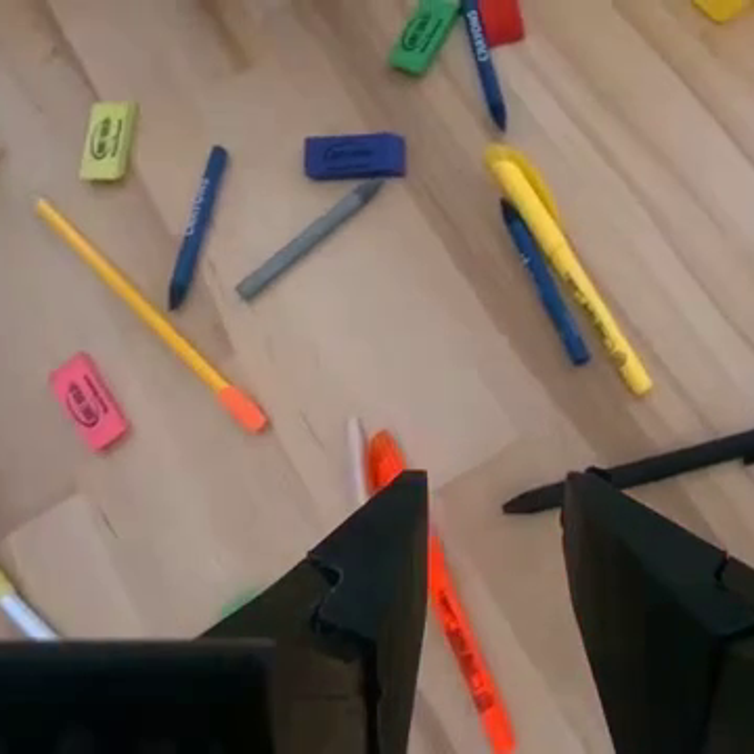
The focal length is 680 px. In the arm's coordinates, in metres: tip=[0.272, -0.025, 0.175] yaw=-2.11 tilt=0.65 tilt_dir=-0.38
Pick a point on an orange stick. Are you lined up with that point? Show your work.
Orange stick: at (449, 608)
Where the gripper would land, going straight down: (516, 551)
Offset right in the image ≈ -0.028 m
Offset up in the image ≈ -0.024 m
Image right, in the arm's axes = (cos(yaw), sin(yaw)) = (cos(-2.11), sin(-2.11)) = (-0.513, -0.858)
Image up, in the arm's axes = (-sin(yaw), cos(yaw)) = (0.858, -0.513)
Move = offset right × image right + offset up × image up = -0.028 × (-0.513, -0.858) + (-0.024) × (0.858, -0.513) = (-0.006, 0.036) m
New position = tip + move = (0.272, -0.025) + (-0.006, 0.036) = (0.266, 0.011) m
Length of the move = √((-0.006)² + 0.036²) = 0.036 m
Lined up (within 0.02 m)? 0.036 ≥ 0.02, so no
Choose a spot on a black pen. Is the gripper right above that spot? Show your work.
Black pen: at (675, 466)
Where the gripper would land, going straight down: (516, 551)
Offset right in the image ≈ 0.068 m
Offset up in the image ≈ 0.035 m
Image right, in the arm's axes = (cos(yaw), sin(yaw)) = (cos(-2.11), sin(-2.11)) = (-0.513, -0.858)
Image up, in the arm's axes = (-sin(yaw), cos(yaw)) = (0.858, -0.513)
Move = offset right × image right + offset up × image up = 0.068 × (-0.513, -0.858) + 0.035 × (0.858, -0.513) = (-0.005, -0.076) m
New position = tip + move = (0.272, -0.025) + (-0.005, -0.076) = (0.267, -0.101) m
Length of the move = √((-0.005)² + (-0.076)²) = 0.076 m
Lined up (within 0.02 m)? 0.076 ≥ 0.02, so no
